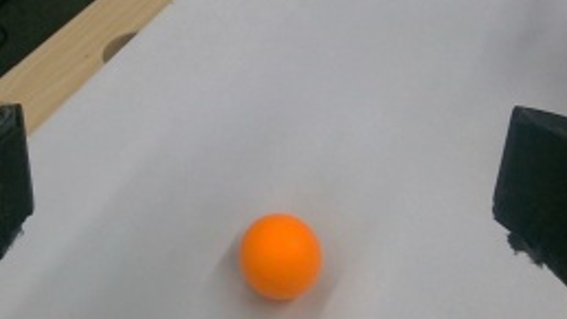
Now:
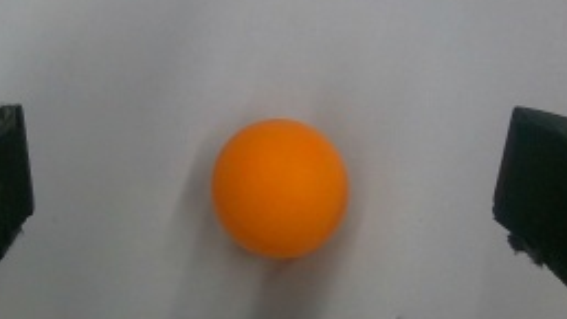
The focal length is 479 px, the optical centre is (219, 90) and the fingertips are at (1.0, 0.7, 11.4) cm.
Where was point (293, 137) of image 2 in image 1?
[292, 223]
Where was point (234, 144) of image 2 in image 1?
[257, 221]
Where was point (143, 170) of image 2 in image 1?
[198, 241]
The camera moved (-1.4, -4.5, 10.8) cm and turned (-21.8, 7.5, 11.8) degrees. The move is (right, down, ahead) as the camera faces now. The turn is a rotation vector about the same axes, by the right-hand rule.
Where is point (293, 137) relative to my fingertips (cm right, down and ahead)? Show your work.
In image 1: (292, 223)
Lens distortion: small
Corrected for the turn = (292, 223) rotated by (21.8, -7.5, -11.8) degrees = (233, 27)
Parallax in y = 27 - 137 = -110 px
Pixels from centre = 27 - 90 = -63 px
Depth = (focal length × move down - pixels from centre × move ahead) / parallax = (479 × (-4.5) - (-63) × 10.8) / (-110) = (-2155.5 - (-680.4)) / (-110) = -1475.1 / (-110) = 13.4 cm
Right of the camera = (x - centre x) × depth / focal length = (293 - 219) × 13.4 / 479 = 2.1 cm
Down from the camera = (y - centre y) × depth / focal length = (137 - 90) × 13.4 / 479 = 1.3 cm
Offset = (right, down, depth) - fingertips = (2.1, 1.3, 13.4) - (1.0, 0.7, 11.4) = (1.1, 0.6, 2.0) cm
Would closing now pinch that exact spot? no
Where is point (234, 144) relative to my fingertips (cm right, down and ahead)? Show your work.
In image 1: (257, 221)
Lens distortion: small
Corrected for the turn = (257, 221) rotated by (21.8, -7.5, -11.8) degrees = (200, 33)
Parallax in y = 33 - 144 = -111 px
Pixels from centre = 33 - 90 = -57 px
Depth = (focal length × move down - pixels from centre × move ahead) / parallax = (479 × (-4.5) - (-57) × 10.8) / (-111) = (-2155.5 - (-615.6)) / (-111) = -1539.9 / (-111) = 13.9 cm
Right of the camera = (x - centre x) × depth / focal length = (234 - 219) × 13.9 / 479 = 0.4 cm
Down from the camera = (y - centre y) × depth / focal length = (144 - 90) × 13.9 / 479 = 1.6 cm
Offset = (right, down, depth) - fingertips = (0.4, 1.6, 13.9) - (1.0, 0.7, 11.4) = (-0.6, 0.9, 2.5) cm
Would closing now pinch that exact spot? no
